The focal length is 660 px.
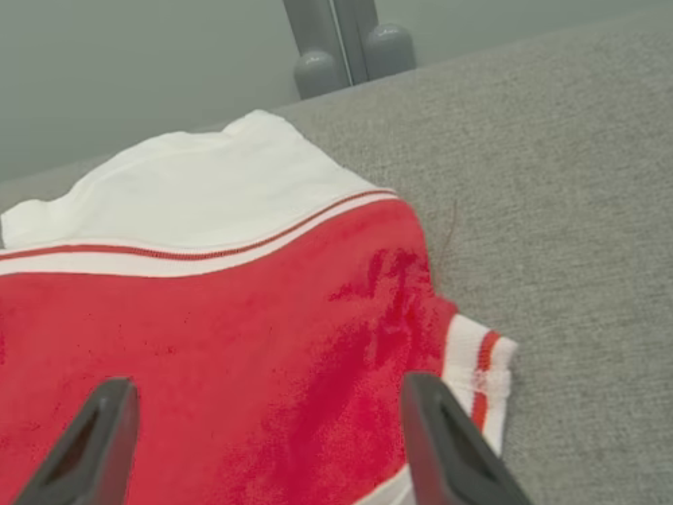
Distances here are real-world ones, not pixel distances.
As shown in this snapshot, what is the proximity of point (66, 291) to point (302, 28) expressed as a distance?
0.387 metres

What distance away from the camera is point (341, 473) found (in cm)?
15.0

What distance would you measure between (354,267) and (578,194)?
73mm

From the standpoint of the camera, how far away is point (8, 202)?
30.6 cm

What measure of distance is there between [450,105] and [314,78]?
1.091 feet

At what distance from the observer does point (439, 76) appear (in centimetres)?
28.5

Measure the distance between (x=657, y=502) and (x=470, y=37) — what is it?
1.552ft

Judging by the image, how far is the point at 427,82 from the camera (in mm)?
284

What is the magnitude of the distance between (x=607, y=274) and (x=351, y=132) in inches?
4.66

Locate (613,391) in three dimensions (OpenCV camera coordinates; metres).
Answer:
(0.063, 0.032, 0.159)

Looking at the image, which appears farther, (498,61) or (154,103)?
(154,103)

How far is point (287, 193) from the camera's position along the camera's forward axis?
0.244 meters

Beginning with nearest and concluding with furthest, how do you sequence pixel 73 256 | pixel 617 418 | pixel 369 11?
pixel 617 418 → pixel 73 256 → pixel 369 11

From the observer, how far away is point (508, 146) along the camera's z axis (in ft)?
0.776

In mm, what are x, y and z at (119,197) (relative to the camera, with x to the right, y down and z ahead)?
(-90, -23, 269)

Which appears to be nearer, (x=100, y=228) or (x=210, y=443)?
(x=210, y=443)

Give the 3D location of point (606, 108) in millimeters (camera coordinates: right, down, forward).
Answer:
(88, -46, 239)

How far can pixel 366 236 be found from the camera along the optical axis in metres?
0.200

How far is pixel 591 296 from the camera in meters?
0.180

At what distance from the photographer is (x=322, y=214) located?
0.225 metres

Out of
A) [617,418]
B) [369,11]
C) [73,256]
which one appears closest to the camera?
[617,418]

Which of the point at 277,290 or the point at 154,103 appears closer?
the point at 277,290

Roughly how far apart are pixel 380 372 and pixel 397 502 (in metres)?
0.035
